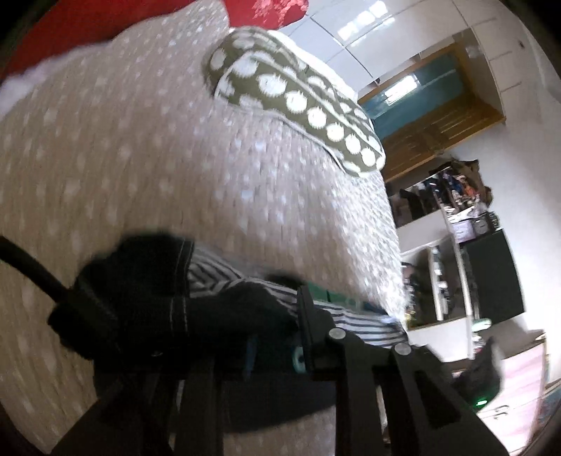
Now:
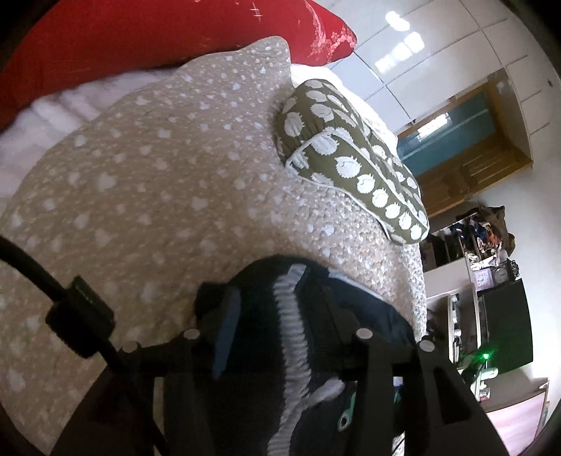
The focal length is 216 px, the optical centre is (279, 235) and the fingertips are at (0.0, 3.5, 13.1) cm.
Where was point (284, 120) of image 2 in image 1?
[211, 59]
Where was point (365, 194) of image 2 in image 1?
[299, 115]
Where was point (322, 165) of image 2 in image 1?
[245, 86]
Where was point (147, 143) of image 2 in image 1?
[85, 89]
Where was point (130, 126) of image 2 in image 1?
[73, 79]
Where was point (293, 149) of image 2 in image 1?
[218, 80]
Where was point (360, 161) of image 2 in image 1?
[284, 78]
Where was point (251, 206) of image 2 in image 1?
[173, 124]
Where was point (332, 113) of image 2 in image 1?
[253, 43]
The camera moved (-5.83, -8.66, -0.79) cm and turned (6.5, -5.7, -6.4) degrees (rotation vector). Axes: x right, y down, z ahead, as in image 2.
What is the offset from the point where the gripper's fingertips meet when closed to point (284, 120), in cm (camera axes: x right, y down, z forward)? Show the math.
In image 1: (211, 59)
Lens distortion: too large to triangulate
Depth by eye ~ 28.8 cm
Right of the camera ~ 0.8 cm
Down from the camera ~ -17.1 cm
From the fingertips = (right, down, depth) - fingertips = (0.8, -17.1, 28.8) - (0.0, 3.5, 13.1) = (0.8, -20.6, 15.7) cm
Between the fingers? no
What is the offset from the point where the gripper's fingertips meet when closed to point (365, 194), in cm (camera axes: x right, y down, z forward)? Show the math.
In image 1: (299, 115)
Lens distortion: too large to triangulate
Depth by eye ~ 32.9 cm
Right of the camera ~ 14.2 cm
Down from the camera ~ -6.7 cm
From the fingertips = (right, down, depth) - fingertips = (14.2, -6.7, 32.9) - (0.0, 3.5, 13.1) = (14.2, -10.2, 19.8) cm
Between the fingers? no
